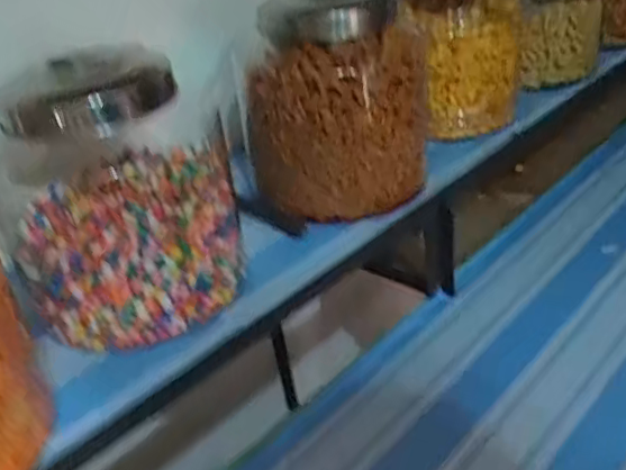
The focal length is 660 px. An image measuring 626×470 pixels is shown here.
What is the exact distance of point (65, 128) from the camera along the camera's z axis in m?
0.661

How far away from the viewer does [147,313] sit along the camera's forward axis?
713mm

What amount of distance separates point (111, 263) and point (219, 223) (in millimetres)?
126

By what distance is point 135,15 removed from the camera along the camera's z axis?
102.5 cm

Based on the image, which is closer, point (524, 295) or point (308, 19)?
point (308, 19)

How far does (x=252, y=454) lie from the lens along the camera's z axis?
879 millimetres

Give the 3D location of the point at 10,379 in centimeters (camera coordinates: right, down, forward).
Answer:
(-25.8, 12.3, 56.2)

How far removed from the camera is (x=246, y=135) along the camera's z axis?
95.6 cm

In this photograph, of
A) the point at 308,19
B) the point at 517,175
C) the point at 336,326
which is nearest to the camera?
the point at 308,19

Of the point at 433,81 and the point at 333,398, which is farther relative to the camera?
the point at 433,81

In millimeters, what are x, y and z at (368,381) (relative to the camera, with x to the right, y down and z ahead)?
(79, 210, 949)

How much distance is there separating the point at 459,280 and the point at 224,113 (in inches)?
17.14

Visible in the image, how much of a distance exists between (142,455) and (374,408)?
1.604 ft

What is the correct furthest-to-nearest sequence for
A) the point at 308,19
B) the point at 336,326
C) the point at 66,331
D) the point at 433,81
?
1. the point at 336,326
2. the point at 433,81
3. the point at 308,19
4. the point at 66,331

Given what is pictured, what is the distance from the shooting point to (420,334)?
0.985 metres

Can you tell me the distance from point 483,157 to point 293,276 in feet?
1.499

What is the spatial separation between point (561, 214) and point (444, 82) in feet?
0.950

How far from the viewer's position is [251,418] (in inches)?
50.32

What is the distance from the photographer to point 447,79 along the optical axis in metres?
1.099

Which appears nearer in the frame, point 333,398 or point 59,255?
point 59,255

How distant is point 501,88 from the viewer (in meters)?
1.195

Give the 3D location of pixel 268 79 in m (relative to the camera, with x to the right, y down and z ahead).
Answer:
(-0.059, -0.204, 0.865)

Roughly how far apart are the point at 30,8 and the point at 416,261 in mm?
759
